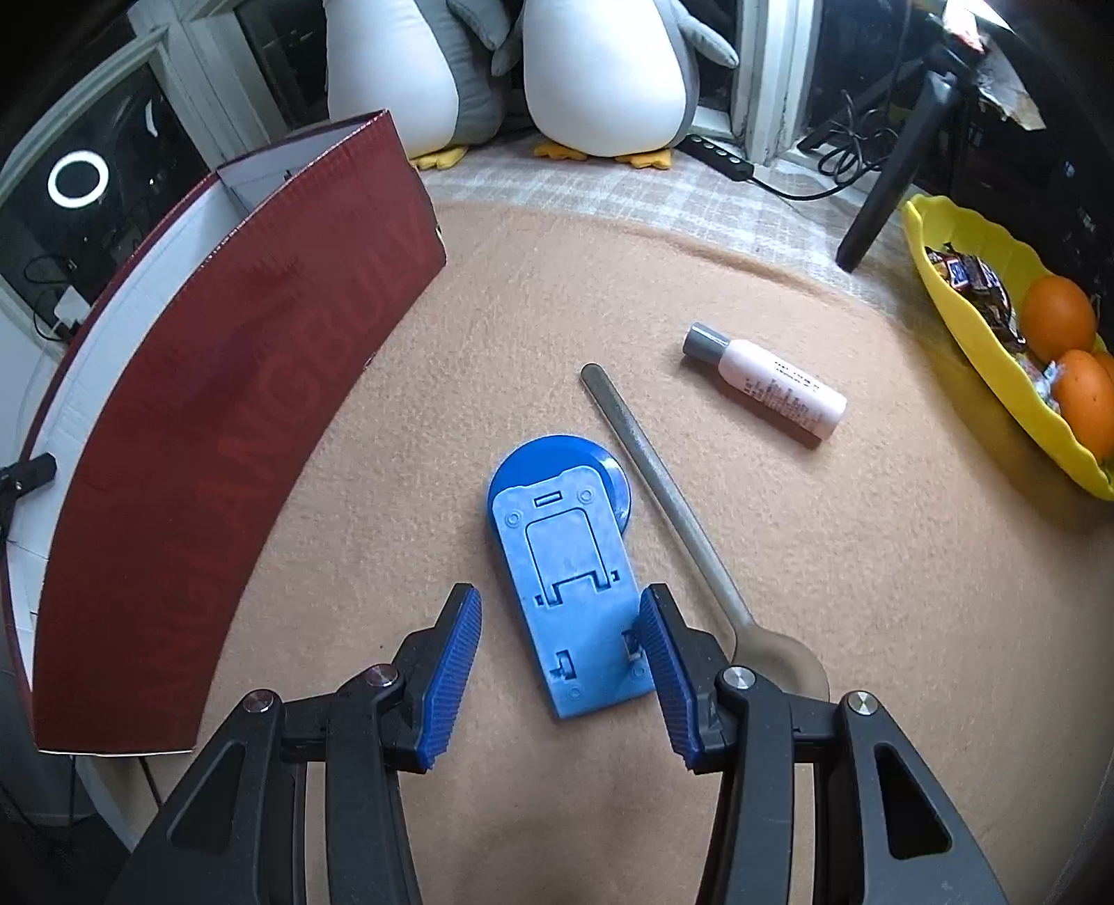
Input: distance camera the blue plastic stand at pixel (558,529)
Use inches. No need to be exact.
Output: 5 in
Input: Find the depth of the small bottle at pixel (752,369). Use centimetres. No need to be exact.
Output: 15 cm
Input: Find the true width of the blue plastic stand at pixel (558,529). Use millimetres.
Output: 36 mm
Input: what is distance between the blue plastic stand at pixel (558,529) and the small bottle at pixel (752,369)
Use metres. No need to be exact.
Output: 0.10 m
